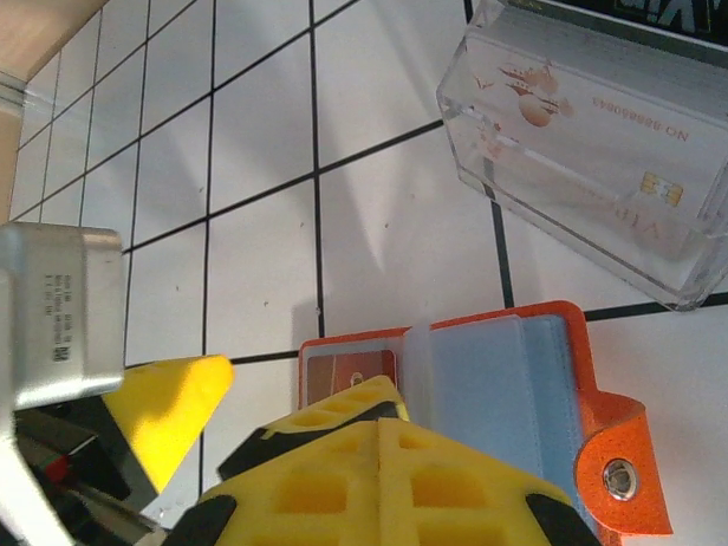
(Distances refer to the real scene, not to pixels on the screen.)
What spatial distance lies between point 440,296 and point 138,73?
0.38 m

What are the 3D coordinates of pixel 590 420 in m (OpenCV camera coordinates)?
(0.076, 0.049, 0.154)

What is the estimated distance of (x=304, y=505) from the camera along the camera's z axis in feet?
0.24

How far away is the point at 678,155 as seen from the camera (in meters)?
0.12

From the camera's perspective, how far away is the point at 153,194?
372 millimetres

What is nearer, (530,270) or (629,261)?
(629,261)

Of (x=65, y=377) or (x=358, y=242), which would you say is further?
(x=358, y=242)

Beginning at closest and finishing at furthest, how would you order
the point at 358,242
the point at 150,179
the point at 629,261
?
1. the point at 629,261
2. the point at 358,242
3. the point at 150,179

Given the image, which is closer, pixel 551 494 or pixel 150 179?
pixel 551 494

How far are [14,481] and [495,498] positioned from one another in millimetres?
109

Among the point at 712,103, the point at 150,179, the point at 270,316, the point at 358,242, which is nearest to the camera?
the point at 712,103

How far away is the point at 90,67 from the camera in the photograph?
496 millimetres

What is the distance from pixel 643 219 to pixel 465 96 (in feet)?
0.25

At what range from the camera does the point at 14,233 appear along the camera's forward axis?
4.21 inches

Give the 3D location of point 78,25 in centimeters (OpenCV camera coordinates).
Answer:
(-33.4, -29.0, 54.4)

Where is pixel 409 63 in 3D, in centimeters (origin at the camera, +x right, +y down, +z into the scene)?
(2.4, -10.8, 24.0)

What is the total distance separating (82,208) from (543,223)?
0.43m

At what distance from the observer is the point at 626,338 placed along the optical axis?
6.34 inches

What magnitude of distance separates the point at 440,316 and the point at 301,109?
158 mm

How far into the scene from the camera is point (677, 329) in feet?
0.50

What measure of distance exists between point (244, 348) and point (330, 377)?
0.08 metres

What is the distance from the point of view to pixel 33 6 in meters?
0.54

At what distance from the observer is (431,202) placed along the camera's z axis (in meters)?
0.22
